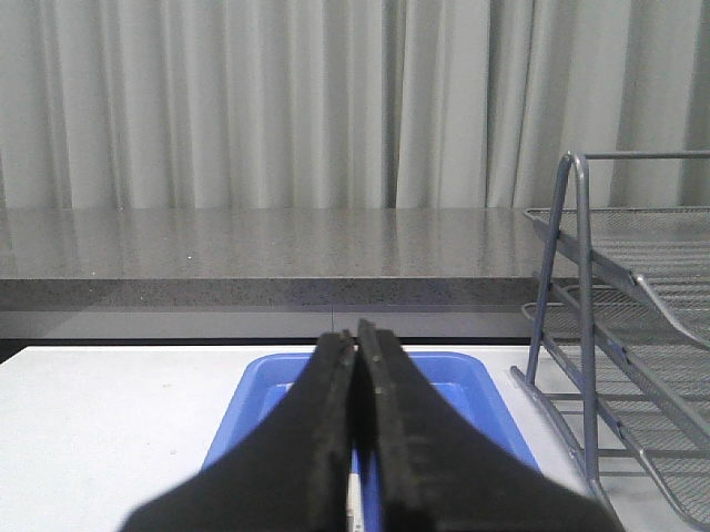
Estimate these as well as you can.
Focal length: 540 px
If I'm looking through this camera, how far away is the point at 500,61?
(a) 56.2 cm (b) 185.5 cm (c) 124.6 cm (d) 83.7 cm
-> c
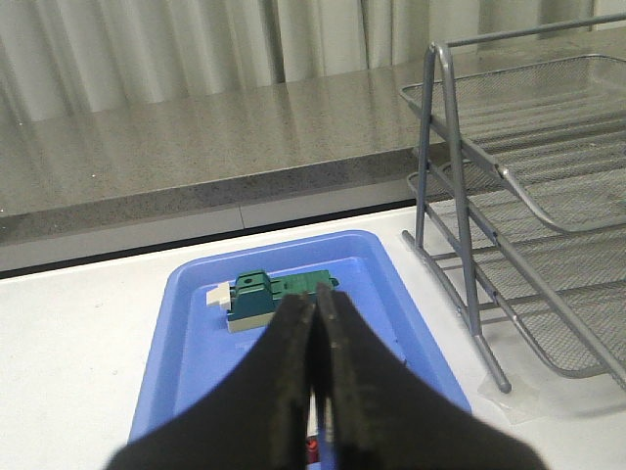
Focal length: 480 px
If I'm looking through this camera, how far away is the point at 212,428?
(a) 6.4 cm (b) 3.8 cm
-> a
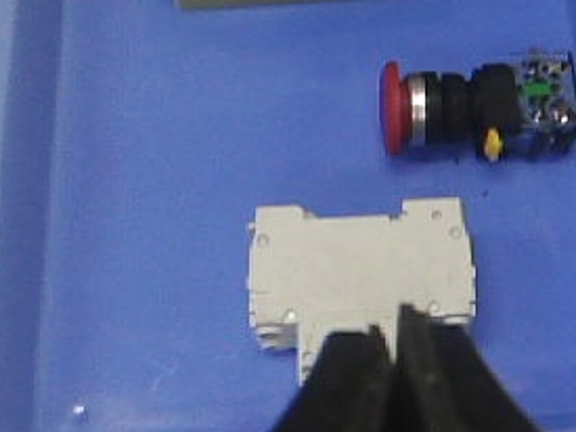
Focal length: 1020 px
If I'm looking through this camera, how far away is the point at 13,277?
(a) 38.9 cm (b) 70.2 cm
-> a
